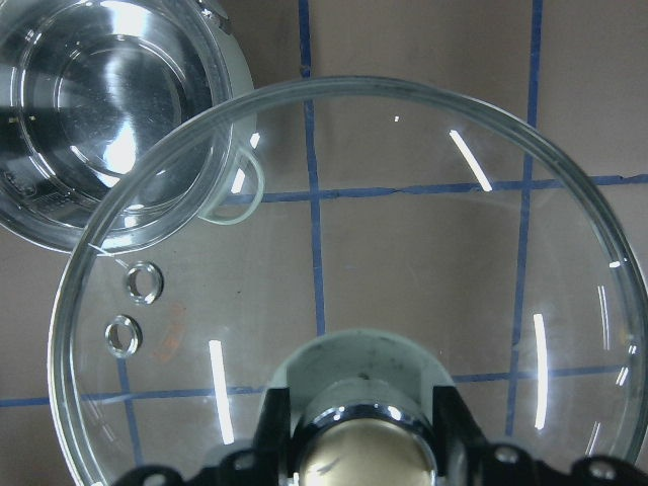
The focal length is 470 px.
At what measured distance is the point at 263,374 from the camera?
1.818ft

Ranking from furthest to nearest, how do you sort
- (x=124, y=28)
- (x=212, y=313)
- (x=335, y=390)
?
(x=212, y=313)
(x=124, y=28)
(x=335, y=390)

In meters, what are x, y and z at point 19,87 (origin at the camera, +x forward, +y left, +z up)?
(0.433, 0.283, 0.144)

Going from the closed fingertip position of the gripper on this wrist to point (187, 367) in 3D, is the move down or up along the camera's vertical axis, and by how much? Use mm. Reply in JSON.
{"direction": "down", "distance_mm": 82}

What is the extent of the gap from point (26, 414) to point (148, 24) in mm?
495

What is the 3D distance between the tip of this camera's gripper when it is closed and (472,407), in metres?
0.487

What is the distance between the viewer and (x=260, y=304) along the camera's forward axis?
554mm

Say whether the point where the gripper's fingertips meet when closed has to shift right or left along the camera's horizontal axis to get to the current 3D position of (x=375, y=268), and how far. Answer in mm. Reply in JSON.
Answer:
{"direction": "right", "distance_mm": 45}

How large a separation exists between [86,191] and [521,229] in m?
0.468

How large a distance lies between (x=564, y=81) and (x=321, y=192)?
0.920ft

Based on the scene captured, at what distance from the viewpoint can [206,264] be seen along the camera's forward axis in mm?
535

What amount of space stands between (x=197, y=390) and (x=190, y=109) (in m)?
0.304

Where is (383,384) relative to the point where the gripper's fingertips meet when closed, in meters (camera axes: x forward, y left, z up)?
(-0.013, -0.006, 0.014)

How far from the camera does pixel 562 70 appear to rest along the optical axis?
48.9 centimetres

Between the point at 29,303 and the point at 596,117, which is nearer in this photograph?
the point at 596,117

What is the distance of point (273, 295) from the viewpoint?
1.809ft

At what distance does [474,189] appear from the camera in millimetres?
521

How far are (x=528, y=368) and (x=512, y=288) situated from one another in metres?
0.109

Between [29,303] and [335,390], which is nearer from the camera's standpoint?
[335,390]

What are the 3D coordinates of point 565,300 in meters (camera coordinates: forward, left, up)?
(0.552, -0.281, -0.067)

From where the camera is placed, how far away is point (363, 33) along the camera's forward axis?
0.477 metres

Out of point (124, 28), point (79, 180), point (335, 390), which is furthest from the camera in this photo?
point (79, 180)

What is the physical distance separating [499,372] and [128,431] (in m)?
0.431

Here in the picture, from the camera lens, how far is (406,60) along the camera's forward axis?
0.485 metres

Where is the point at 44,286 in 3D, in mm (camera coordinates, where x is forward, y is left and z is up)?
(545, 327, -50)

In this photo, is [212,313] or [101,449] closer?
[101,449]

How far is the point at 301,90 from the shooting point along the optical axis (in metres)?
0.182
